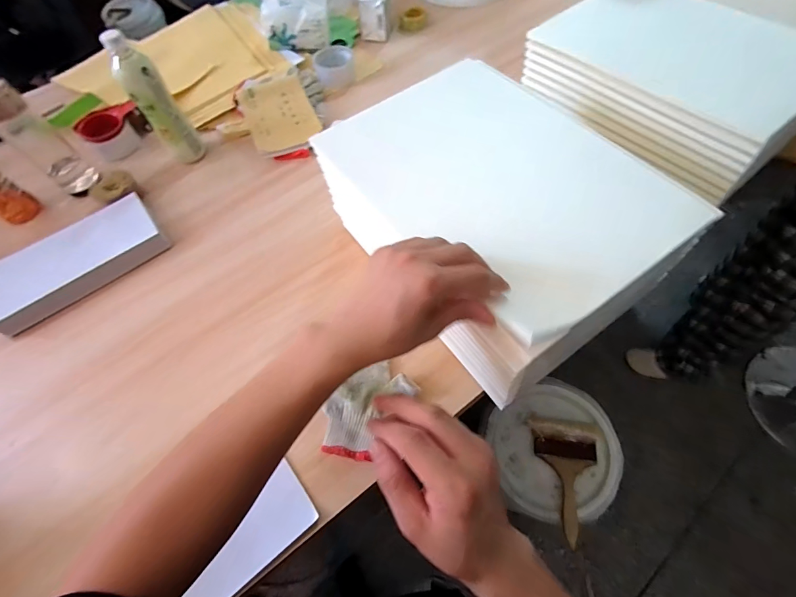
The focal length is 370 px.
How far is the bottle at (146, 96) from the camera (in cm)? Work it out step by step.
Endpoints: (104, 32), (201, 159)
Actual size ~ 27.5 cm
Apparent size = sqrt((201 - 104)**2 + (159 - 32)**2) = 160 px
Distance from the camera = focal length * actual size / apparent size = 370 * 27.5 / 160 = 63.6 cm
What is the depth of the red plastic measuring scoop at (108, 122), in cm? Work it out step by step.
Endpoints: (73, 130), (135, 108)
Actual size ~ 13.2 cm
Apparent size = sqrt((135 - 73)**2 + (130 - 108)**2) = 66 px
Distance from the camera = focal length * actual size / apparent size = 370 * 13.2 / 66 = 74.0 cm
